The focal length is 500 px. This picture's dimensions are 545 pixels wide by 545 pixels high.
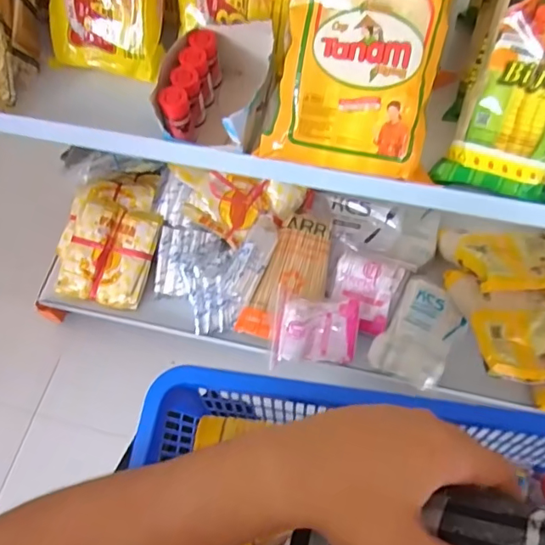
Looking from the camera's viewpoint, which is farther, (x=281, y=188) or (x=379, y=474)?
(x=281, y=188)

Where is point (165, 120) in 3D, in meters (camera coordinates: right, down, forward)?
(-0.093, -0.132, 0.438)

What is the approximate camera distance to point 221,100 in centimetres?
48.9

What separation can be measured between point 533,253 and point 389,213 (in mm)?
223

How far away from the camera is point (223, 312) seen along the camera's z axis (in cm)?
81.5

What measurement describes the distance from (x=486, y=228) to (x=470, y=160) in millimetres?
437

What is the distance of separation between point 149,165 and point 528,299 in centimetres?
63.7

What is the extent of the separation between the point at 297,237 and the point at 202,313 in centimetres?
19.6

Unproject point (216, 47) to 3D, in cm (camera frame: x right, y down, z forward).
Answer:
(-5.2, -20.6, 46.2)

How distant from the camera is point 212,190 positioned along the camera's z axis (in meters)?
0.806

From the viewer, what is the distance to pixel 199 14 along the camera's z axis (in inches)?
18.53

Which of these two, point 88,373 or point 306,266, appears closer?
point 306,266

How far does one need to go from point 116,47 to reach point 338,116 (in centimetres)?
23.4

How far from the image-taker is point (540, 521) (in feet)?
0.769

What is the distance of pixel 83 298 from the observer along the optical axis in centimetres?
85.1

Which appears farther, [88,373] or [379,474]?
[88,373]

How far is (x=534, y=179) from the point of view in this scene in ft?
1.326

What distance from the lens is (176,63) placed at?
447mm

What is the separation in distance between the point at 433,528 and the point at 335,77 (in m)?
0.303

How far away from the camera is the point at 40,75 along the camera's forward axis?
51.2 centimetres

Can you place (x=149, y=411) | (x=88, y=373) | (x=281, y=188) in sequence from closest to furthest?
1. (x=149, y=411)
2. (x=281, y=188)
3. (x=88, y=373)

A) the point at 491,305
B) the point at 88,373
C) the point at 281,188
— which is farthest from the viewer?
the point at 88,373

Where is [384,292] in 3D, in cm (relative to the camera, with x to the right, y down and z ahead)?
(17.8, 3.2, 79.9)
